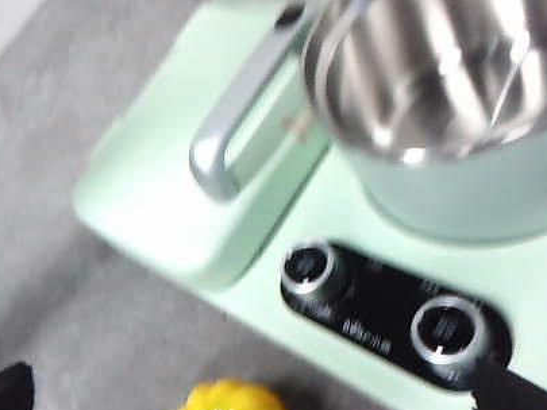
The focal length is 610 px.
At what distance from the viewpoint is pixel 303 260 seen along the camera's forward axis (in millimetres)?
338

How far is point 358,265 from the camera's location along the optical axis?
34.1 cm

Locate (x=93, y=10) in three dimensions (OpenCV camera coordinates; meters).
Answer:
(-0.227, -0.246, 0.777)

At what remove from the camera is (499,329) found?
0.942ft

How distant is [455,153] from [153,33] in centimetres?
50.6

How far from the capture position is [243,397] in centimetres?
34.2

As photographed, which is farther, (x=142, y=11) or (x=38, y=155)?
(x=142, y=11)

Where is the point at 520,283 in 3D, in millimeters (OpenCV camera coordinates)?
(119, 38, 297)

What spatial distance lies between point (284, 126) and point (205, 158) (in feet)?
0.19

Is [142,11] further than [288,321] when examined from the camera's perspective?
Yes

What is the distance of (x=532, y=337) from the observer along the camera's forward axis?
281mm

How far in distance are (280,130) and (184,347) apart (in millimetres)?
176

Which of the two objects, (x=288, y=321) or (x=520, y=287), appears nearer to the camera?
(x=520, y=287)

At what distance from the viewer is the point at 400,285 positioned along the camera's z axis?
32.3 centimetres

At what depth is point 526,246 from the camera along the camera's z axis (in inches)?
12.05

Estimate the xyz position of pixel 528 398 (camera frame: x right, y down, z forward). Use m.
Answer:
(0.042, 0.032, 0.101)

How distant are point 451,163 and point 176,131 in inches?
8.83

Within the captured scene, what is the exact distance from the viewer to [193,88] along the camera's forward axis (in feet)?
1.46

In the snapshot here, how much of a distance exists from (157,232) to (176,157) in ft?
0.19

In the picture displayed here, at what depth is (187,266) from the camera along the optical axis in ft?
1.20

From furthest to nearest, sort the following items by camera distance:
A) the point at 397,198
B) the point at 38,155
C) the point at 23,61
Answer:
the point at 23,61 > the point at 38,155 > the point at 397,198

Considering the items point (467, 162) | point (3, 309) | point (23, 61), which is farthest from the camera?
point (23, 61)

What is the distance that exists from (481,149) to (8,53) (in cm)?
75.1
